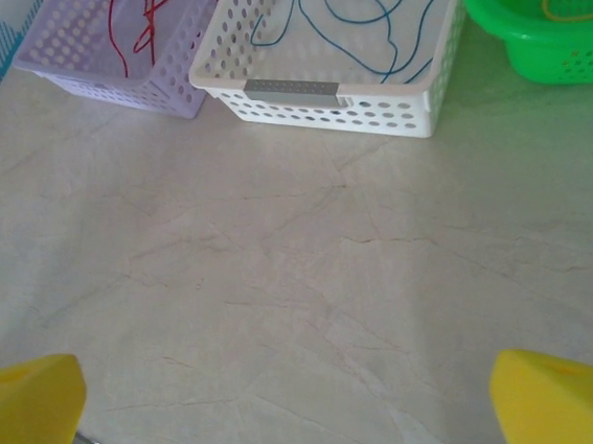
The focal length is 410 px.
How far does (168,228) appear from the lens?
1.361 ft

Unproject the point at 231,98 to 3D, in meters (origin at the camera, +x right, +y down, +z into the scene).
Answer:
(-0.059, -0.112, 0.370)

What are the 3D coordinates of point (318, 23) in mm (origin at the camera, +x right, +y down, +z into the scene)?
(23, -206, 424)

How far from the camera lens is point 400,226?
0.328 m

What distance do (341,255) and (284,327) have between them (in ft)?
0.245

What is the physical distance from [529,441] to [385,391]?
0.225 metres

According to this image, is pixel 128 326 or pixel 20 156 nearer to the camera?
pixel 128 326

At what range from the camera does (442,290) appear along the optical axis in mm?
301

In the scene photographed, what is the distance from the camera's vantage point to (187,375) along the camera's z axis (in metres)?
0.354

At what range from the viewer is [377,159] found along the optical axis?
354mm

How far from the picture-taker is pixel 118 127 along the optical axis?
496 millimetres

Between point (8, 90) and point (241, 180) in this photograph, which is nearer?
point (241, 180)

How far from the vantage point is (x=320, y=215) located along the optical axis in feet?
1.169

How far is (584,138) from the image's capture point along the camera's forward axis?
0.299 meters

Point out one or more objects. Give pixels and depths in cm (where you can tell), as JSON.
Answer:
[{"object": "purple basket", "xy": [107, 86], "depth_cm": 41.1}, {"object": "white basket", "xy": [315, 113], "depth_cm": 34.8}, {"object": "green basket", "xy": [555, 54]}]

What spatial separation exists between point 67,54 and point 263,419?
51.7 cm

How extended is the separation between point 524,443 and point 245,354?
0.279m
